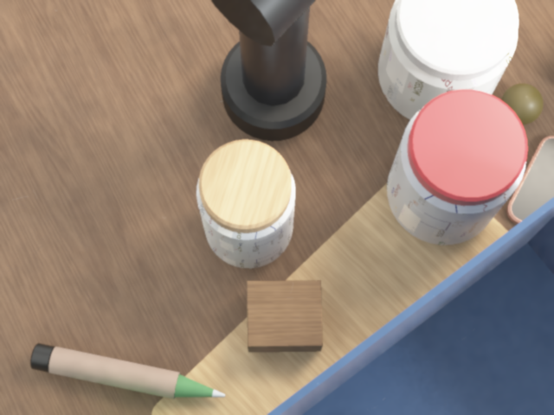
Find the distance between the ball at pixel <524, 102> and the camera. Measure in centimetres. No need to be exact. Tell me briefly. Roughly 77 cm.
how far away is the jar at pixel <456, 166> from the camera in this shot
Measure in centimetres. No need to be exact. Tell me briefly. It's about 67 cm away.
What distance separates the surface at <503, 47> from the camera? Measure in centimetres. No need to be exact. Tell me briefly. It's about 71 cm away.
